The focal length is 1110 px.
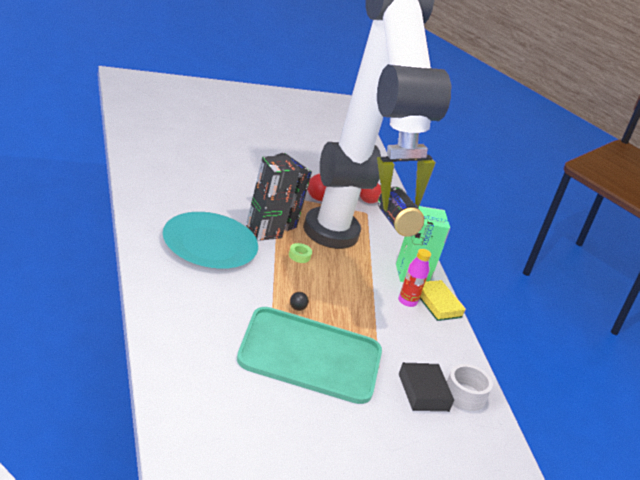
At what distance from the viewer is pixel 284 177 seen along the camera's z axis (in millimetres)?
2557

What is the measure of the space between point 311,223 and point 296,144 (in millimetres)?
445

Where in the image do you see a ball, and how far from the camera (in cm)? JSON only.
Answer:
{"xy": [299, 301], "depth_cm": 242.5}

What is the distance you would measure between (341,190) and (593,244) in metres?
1.948

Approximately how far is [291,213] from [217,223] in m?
0.180

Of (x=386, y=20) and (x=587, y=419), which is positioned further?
(x=587, y=419)

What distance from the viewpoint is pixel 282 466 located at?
80.82 inches

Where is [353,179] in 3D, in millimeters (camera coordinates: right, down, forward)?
(78, -142, 2597)

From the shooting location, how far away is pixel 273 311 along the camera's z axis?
241.3 centimetres

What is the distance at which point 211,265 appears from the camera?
2.491m

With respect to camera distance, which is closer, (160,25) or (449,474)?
(449,474)

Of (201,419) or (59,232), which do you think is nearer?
(201,419)

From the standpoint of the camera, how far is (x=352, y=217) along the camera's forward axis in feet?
8.858

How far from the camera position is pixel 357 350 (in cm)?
238.2

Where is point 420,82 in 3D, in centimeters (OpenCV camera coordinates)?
(19.9, -31.2, 219.6)

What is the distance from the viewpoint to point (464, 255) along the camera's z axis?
13.139 feet

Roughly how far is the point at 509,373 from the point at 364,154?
1.210 m

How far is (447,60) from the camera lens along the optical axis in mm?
5447
